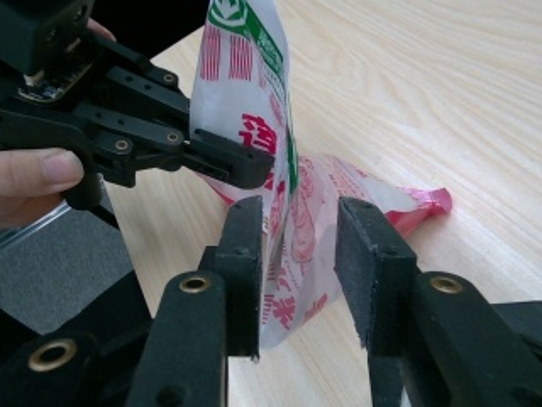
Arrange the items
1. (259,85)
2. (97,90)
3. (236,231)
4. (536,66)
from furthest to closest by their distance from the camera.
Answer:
(536,66), (97,90), (259,85), (236,231)

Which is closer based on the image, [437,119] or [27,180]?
[27,180]

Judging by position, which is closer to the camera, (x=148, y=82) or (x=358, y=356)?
(x=148, y=82)

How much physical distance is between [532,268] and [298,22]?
0.317 meters

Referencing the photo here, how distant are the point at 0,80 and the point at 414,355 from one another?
181mm

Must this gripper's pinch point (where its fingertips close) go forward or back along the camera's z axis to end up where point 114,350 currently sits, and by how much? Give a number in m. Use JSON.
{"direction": "back", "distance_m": 0.049}

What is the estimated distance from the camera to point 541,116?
24.8cm

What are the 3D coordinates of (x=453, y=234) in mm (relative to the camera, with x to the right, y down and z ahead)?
(111, 19, 224)

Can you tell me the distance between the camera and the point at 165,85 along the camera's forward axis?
0.184 metres

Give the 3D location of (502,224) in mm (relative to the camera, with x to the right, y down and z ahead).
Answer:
(138, 13, 219)

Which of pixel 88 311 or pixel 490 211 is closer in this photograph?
pixel 490 211

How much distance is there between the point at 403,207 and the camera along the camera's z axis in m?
0.214

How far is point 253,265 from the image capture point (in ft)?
0.246

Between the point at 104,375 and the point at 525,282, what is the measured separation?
0.217 metres

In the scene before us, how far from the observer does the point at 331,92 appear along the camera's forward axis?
12.57 inches

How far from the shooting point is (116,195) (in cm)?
33.3

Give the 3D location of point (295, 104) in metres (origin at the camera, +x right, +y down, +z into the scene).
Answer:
(0.022, -0.088, 0.327)

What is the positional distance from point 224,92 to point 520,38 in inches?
10.59

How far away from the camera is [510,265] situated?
0.675ft

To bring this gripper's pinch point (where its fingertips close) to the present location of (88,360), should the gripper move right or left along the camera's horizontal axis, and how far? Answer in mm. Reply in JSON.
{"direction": "left", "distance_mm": 36}

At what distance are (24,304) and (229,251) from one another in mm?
1284

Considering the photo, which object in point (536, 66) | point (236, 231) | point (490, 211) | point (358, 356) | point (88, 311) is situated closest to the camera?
point (236, 231)

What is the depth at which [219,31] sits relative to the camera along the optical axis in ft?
0.455

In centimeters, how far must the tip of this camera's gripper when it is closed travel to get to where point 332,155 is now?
18.0

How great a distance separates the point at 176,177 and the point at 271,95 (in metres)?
0.196

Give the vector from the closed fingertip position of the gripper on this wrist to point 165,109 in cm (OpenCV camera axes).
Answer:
(-6.0, -5.2, 6.6)

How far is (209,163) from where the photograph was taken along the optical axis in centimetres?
17.2
